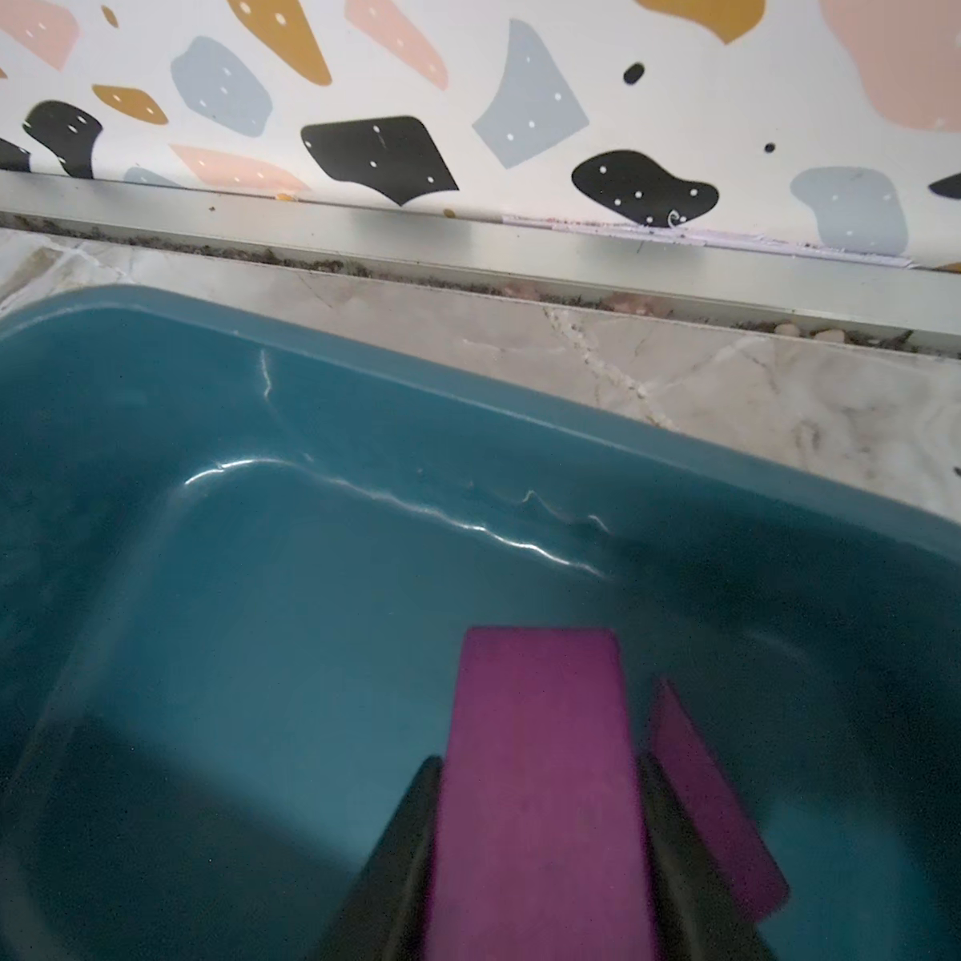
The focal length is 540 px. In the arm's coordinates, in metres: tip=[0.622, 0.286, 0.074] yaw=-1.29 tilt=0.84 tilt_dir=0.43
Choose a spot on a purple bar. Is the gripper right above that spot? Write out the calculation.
Purple bar: pixel (531, 790)
Going straight down, the gripper lands at: (543, 783)
Error right in the picture ≈ 0.001 m
Error up in the picture ≈ 0.002 m
Picture right, in the arm's axes = (cos(yaw), sin(yaw)) = (cos(-1.29), sin(-1.29)) = (0.277, -0.961)
Picture up, in the arm's axes = (-sin(yaw), cos(yaw)) = (0.961, 0.277)
Move = error right * picture right + error up * picture up = 0.001 * (0.277, -0.961) + 0.002 * (0.961, 0.277) = (0.002, 0.000) m
Goal = tip + move = (0.622, 0.286) + (0.002, 0.000) = (0.624, 0.286) m
Distance to move = sqrt(0.002^2 + 0.000^2) = 0.002 m
Lined up (within 0.02 m)? 0.002 < 0.02, so yes
